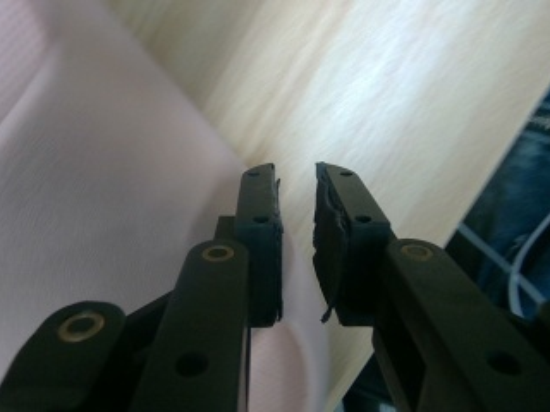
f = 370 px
spatial distance the surface at 375,23 to the surface at 114,285	13.2cm
camera depth of the surface at 411,74	13.8cm
d(the surface at 325,117, the surface at 176,335)	10.3cm
the surface at 375,23 depth	13.2cm
